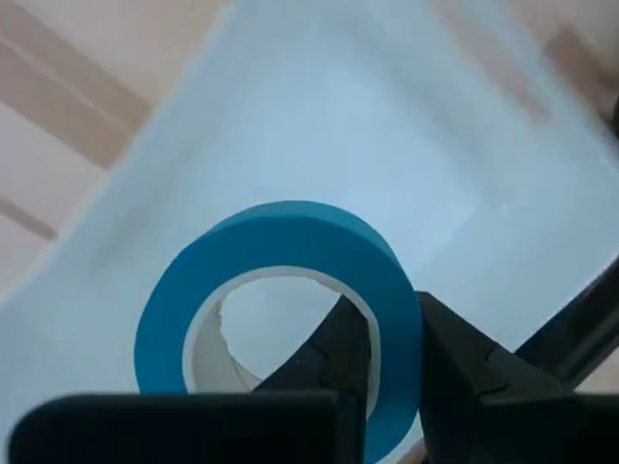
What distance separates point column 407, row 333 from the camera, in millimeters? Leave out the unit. 84
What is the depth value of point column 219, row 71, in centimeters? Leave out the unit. 18.2
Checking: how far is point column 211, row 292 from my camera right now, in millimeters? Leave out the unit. 89
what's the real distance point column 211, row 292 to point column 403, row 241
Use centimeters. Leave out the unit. 13.6
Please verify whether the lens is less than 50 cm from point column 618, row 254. Yep.
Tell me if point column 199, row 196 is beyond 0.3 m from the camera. Nope.
